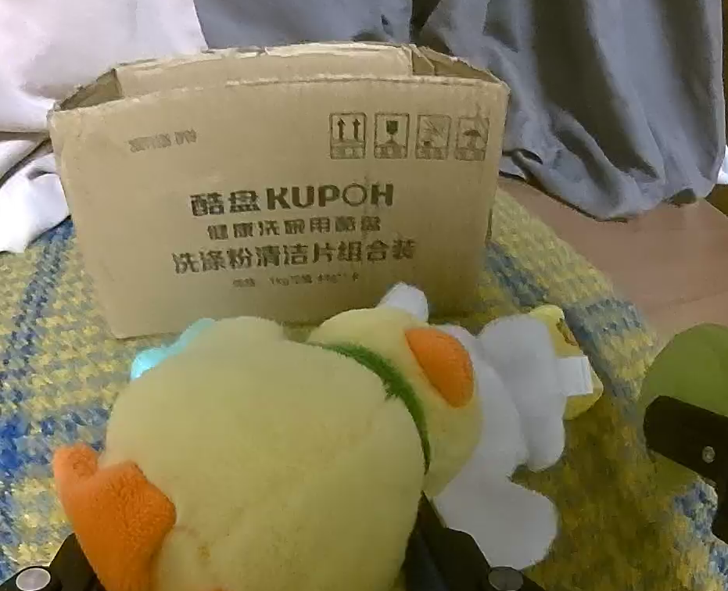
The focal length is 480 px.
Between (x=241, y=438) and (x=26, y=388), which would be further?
(x=26, y=388)

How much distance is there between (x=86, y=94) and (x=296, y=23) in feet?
0.912

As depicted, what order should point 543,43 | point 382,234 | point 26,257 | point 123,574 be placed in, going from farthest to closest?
1. point 543,43
2. point 26,257
3. point 382,234
4. point 123,574

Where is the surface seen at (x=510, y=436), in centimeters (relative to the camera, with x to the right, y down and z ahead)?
(6.3, 5.6, 18.9)

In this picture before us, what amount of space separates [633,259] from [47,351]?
1.637 feet

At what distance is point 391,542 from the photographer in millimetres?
83

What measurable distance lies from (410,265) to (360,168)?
6.8 cm

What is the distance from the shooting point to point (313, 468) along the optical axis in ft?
0.255

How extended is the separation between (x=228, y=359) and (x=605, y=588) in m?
0.196

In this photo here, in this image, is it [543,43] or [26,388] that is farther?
[543,43]

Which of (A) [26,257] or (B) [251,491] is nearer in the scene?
(B) [251,491]

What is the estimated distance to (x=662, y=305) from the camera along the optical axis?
0.359 m

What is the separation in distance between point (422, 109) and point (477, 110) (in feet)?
0.096

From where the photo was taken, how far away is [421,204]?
0.256m

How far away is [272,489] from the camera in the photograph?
73mm

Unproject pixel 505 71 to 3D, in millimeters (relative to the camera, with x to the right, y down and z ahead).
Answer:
(177, -267, 514)

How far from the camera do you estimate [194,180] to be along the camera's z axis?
223 millimetres

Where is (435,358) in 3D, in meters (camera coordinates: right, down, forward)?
(0.018, 0.015, 0.118)

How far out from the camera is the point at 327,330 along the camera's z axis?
0.126 meters

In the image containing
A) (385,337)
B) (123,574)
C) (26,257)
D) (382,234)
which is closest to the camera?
(123,574)

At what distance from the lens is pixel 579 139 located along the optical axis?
509 millimetres

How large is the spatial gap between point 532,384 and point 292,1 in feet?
1.404

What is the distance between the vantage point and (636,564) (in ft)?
0.577
